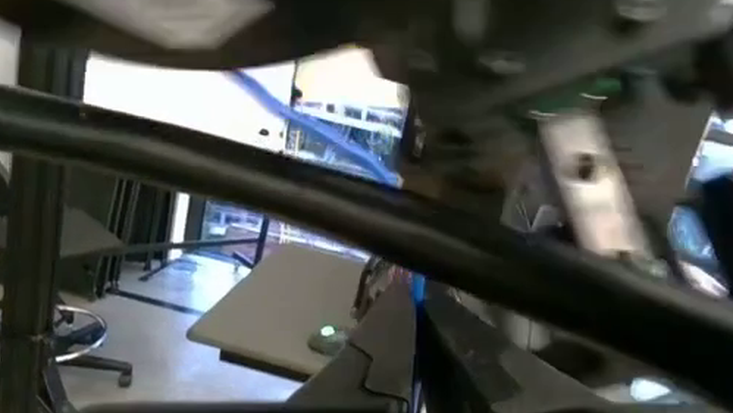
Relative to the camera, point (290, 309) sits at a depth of 3.2 ft.
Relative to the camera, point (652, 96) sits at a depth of 0.3 ft.
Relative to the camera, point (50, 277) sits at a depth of 1.5 ft.
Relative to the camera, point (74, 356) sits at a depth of 6.2 ft.
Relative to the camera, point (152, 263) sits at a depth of 10.1 ft.
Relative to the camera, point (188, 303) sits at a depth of 9.0 ft.
